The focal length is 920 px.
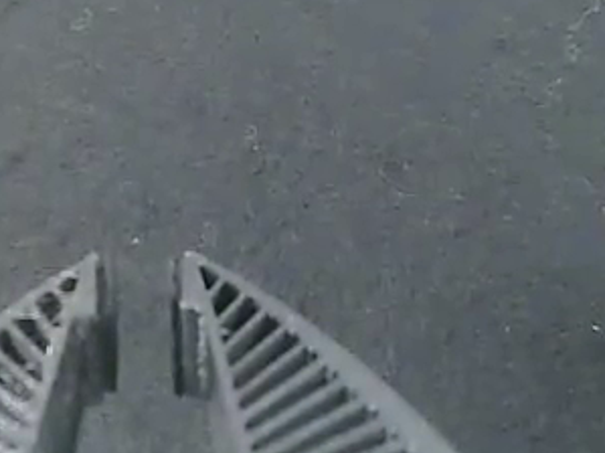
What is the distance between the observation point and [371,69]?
0.301 meters

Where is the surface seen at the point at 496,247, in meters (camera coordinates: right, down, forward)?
(0.052, 0.005, 0.257)

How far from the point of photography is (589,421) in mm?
227

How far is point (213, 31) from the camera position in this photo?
320 millimetres

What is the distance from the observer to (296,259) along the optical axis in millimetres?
260

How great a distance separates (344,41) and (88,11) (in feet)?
0.327

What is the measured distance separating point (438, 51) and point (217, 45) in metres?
0.074

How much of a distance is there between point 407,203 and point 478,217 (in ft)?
0.064

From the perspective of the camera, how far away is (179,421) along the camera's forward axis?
0.237 metres

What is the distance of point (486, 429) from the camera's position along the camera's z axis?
228 millimetres

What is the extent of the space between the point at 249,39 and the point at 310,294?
0.346 ft

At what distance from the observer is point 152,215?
0.275 metres

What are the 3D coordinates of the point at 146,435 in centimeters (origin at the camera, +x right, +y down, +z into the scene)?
(-4.0, 5.3, 23.4)

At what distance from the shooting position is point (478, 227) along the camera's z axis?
0.261 metres

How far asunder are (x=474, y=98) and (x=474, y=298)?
0.233ft

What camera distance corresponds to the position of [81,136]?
29.6cm

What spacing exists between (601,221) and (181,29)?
0.506ft

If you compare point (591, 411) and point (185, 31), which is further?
point (185, 31)

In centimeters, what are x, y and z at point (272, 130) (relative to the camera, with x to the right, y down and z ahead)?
(-0.9, -3.0, 29.0)
